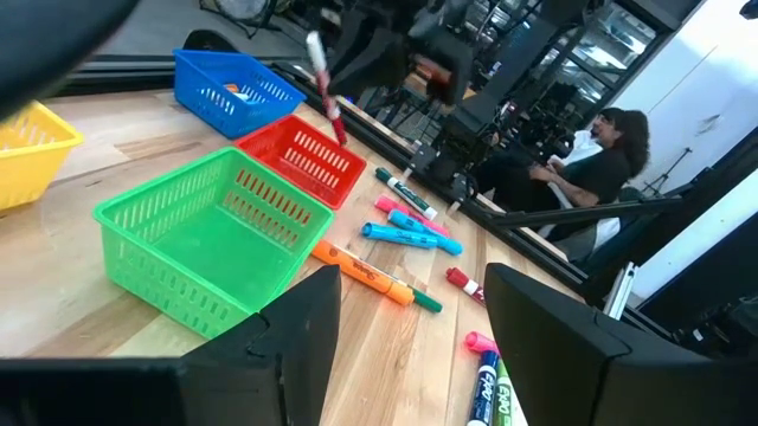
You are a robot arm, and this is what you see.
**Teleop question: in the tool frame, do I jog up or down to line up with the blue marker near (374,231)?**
Down

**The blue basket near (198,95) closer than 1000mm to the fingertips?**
Yes

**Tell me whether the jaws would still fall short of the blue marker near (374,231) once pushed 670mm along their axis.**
No

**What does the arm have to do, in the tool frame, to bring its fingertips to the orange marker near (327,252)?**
Left 64mm, down 105mm, forward 244mm

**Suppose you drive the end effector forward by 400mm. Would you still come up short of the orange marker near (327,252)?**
No

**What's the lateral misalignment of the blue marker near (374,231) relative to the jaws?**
Left 19mm

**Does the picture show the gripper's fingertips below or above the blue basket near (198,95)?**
Below

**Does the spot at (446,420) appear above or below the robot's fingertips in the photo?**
Below

